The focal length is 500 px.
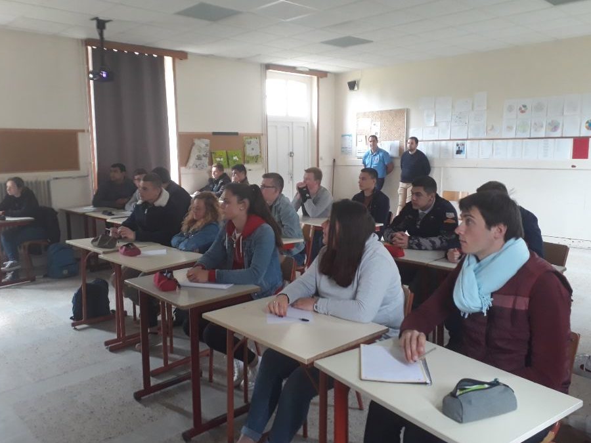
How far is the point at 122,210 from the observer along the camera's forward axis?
6136 millimetres

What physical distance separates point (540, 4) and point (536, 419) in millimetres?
5333

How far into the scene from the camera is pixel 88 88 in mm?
6581

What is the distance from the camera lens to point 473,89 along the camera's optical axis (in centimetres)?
801

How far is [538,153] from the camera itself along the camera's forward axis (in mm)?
7393

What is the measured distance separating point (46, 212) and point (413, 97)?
20.3 feet

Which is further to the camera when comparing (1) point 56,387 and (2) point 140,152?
(2) point 140,152

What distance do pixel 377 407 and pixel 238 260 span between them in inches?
53.6

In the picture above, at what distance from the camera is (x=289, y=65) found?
8.80m

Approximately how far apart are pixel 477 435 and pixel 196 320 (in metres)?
1.55

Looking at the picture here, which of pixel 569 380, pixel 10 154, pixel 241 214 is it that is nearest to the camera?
pixel 569 380

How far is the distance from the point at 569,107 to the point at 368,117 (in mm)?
3498

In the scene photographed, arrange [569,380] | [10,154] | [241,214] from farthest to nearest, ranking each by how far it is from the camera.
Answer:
[10,154] > [241,214] > [569,380]

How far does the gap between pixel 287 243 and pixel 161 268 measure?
51.2 inches

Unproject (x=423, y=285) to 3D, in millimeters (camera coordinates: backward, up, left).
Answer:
(-3726, -481, -959)

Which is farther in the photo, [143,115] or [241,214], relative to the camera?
[143,115]

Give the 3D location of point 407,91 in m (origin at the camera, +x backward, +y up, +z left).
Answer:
(-8.85, 2.31, -1.99)

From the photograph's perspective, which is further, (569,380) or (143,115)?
(143,115)

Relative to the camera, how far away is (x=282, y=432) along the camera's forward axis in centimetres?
204

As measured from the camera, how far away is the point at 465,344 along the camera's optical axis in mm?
1895

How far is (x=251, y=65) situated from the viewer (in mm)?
8483

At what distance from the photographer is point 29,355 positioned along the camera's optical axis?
11.5ft

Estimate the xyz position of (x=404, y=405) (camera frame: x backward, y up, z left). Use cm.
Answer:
(-141, -52, -31)
